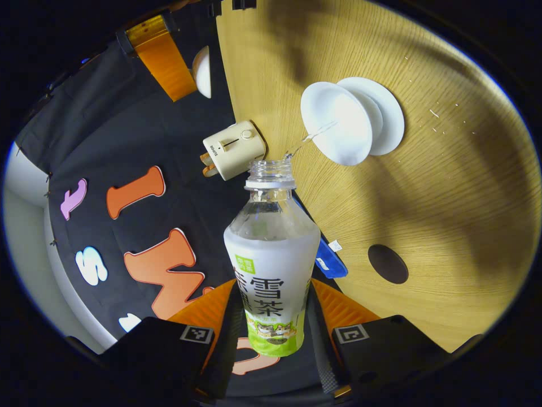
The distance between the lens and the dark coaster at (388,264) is 0.264m.
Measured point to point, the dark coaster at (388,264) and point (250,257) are 0.305m apart.
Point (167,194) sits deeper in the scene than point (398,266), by 0.319m.
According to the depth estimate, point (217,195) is 0.576m from the camera.
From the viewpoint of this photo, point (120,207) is 0.509m away.
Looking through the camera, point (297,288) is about 0.096m away.
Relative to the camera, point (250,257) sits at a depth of 0.086m.
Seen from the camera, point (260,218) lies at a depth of 0.094m.
